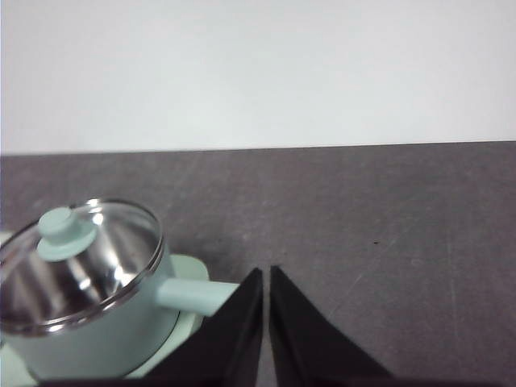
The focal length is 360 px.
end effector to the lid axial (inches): 8.4
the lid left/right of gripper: left
